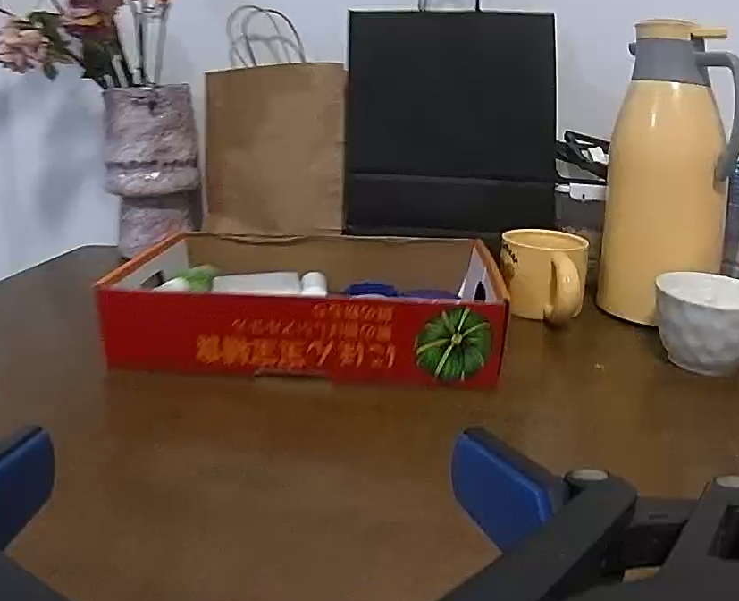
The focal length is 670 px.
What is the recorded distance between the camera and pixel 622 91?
2.674 ft

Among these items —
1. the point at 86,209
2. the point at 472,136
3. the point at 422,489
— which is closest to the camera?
the point at 422,489

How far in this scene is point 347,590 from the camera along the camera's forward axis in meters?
0.291

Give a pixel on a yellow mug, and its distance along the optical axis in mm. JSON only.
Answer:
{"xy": [545, 273], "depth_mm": 651}

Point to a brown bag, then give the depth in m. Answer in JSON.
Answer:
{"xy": [277, 148], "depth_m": 0.839}

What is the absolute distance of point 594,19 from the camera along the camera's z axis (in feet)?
2.600

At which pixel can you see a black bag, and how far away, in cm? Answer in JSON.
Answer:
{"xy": [451, 121], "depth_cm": 75.5}

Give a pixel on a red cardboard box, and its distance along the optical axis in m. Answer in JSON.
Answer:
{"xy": [304, 340], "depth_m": 0.503}

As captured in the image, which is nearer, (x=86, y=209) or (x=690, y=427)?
(x=690, y=427)

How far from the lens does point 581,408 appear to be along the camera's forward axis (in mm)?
478

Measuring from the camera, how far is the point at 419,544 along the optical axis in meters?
0.328

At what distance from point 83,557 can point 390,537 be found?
0.157m

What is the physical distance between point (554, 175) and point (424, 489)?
1.588 ft

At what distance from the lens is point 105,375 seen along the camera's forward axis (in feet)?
1.672

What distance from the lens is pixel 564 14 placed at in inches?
31.41

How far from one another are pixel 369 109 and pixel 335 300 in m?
0.361

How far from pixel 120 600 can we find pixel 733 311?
48.5 cm

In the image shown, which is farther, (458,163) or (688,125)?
(458,163)

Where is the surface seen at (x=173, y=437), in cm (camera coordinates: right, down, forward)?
(-12.7, 9.2, 42.0)

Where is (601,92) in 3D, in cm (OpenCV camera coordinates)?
(31.7, -26.9, 82.0)

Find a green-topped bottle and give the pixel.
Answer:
(197, 275)

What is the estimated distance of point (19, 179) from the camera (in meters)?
0.990

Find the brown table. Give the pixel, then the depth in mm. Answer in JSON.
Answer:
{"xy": [255, 465], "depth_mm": 394}
